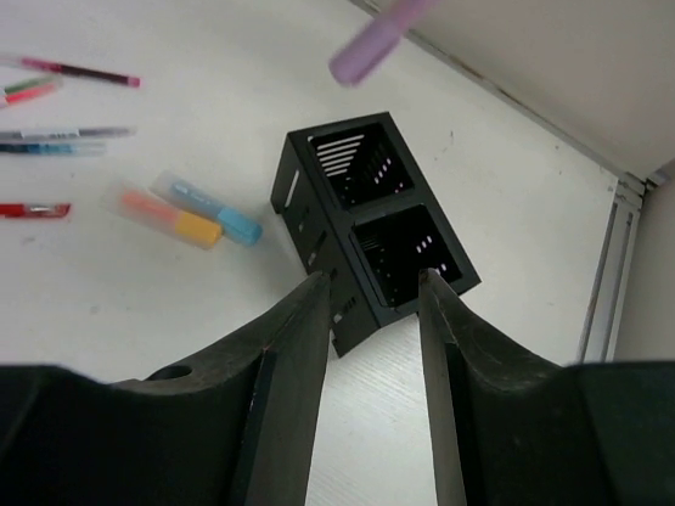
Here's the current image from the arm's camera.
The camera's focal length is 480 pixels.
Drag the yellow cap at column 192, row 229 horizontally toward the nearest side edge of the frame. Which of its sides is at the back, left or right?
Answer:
Right.
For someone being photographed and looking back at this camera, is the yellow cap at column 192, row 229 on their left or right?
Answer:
Right.
